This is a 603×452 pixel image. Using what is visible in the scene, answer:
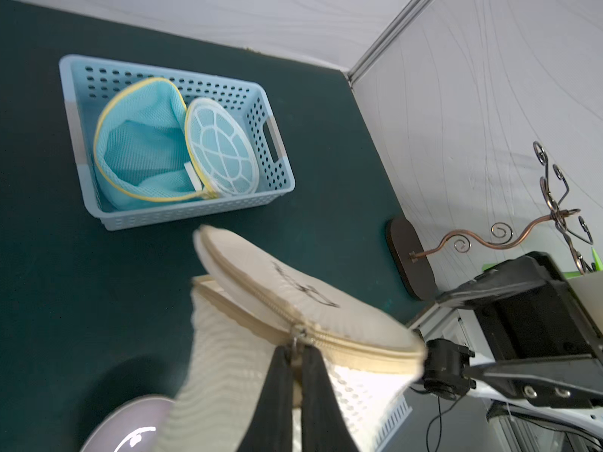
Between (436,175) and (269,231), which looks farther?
(436,175)

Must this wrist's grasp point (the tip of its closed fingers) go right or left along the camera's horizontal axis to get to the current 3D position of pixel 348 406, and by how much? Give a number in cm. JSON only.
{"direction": "right", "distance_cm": 2.1}

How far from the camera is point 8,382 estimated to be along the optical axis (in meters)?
0.27

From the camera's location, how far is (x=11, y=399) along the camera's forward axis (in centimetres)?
26.5

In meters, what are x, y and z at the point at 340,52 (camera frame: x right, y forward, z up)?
(0.118, 0.757, 0.492)

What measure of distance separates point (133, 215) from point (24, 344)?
171 millimetres

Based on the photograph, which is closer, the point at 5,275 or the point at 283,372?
the point at 283,372

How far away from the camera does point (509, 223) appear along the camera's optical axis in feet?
2.04

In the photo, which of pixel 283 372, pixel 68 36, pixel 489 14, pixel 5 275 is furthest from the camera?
pixel 489 14

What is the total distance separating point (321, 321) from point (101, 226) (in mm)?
373

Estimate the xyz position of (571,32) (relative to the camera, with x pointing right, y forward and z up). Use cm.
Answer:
(52.4, 48.9, 35.2)

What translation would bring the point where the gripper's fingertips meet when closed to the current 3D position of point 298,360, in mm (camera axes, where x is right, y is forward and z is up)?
(0, -9, 5)

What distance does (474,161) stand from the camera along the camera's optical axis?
65.3 centimetres

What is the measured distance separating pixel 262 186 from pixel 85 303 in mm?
317

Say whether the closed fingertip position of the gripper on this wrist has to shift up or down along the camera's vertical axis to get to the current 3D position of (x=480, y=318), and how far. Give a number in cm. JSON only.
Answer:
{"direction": "down", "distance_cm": 2.8}

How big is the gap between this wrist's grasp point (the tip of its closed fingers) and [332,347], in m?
0.02

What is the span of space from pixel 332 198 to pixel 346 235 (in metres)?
0.09

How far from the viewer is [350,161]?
2.281ft

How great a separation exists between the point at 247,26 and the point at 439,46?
1.635 feet

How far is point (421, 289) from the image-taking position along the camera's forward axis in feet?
2.21

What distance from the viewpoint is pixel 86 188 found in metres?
0.28

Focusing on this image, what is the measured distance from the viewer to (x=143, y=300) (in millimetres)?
350

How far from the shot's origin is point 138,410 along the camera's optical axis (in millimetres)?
280

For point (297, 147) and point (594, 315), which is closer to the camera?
point (594, 315)

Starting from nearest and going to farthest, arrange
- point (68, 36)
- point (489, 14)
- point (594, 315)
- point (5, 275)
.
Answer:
1. point (594, 315)
2. point (5, 275)
3. point (68, 36)
4. point (489, 14)

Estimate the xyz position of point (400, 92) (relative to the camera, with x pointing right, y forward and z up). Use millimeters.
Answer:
(300, 762, 379)

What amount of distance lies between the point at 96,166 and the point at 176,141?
0.13 m
